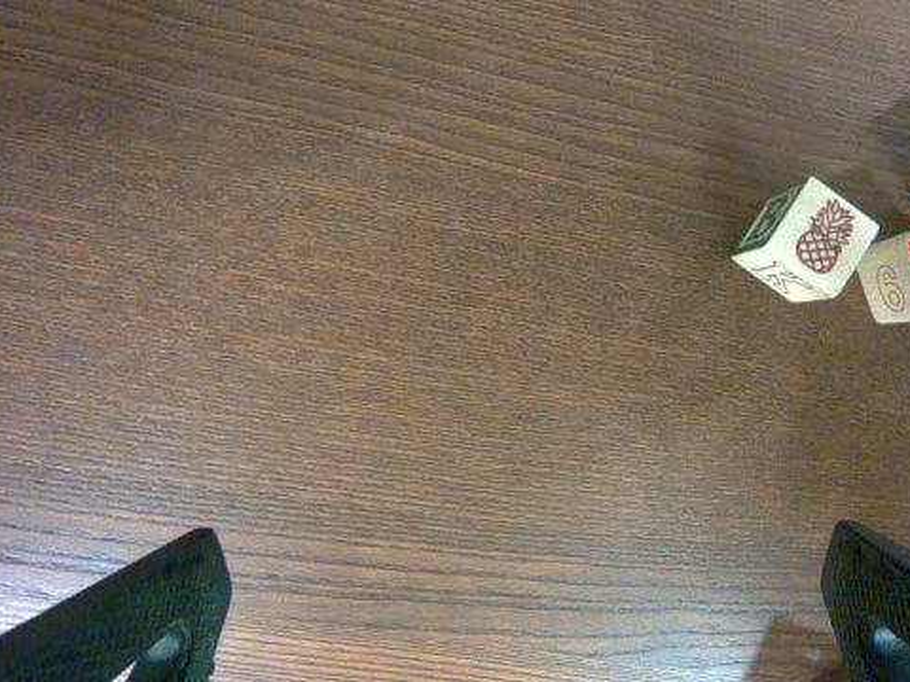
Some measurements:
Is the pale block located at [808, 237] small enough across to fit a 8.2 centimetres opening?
Yes.
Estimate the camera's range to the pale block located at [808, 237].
Close to 20.6 centimetres.
